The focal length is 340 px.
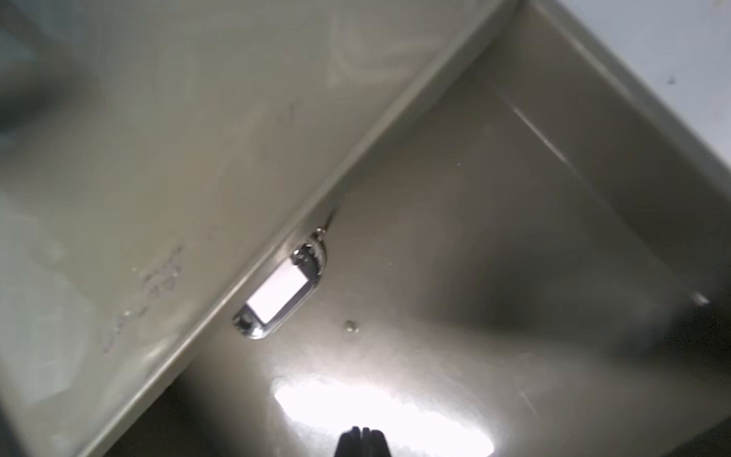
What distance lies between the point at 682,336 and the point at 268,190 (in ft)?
0.435

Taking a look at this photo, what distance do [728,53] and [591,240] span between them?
207 mm

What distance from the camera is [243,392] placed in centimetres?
15.5

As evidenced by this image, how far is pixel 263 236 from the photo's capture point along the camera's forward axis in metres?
0.079

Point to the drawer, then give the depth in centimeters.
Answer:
[523,207], 12.0 centimeters

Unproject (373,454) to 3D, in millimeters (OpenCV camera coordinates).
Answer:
(2, 50, 80)

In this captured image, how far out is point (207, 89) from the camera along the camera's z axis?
0.282 ft

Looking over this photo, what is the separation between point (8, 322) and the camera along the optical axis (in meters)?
0.111

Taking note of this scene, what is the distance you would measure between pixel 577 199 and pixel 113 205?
5.61 inches

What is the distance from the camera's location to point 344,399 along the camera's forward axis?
0.466 ft

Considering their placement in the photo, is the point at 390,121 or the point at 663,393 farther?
the point at 663,393

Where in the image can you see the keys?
[280,297]

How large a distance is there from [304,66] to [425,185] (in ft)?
0.210

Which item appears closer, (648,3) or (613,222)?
(613,222)

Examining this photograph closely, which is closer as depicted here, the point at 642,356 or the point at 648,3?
the point at 642,356

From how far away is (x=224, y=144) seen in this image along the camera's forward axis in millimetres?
84

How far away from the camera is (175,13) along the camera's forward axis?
0.088m

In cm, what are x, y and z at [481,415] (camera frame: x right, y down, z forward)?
(4.4, 6.6, 12.9)

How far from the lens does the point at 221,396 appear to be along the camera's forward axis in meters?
0.158
